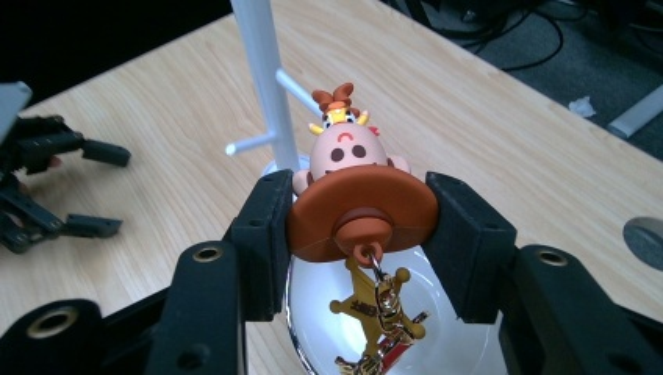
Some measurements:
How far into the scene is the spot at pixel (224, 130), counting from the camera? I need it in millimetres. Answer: 370 millimetres.
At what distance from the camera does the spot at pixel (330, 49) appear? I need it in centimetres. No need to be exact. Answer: 43 centimetres.
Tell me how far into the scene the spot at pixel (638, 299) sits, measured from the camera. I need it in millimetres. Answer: 255 millimetres.
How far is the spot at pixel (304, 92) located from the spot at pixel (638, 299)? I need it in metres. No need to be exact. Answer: 0.29 metres.
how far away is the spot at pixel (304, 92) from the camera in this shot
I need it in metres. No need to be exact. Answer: 0.21 metres.
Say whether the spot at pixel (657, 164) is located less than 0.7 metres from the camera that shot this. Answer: Yes.
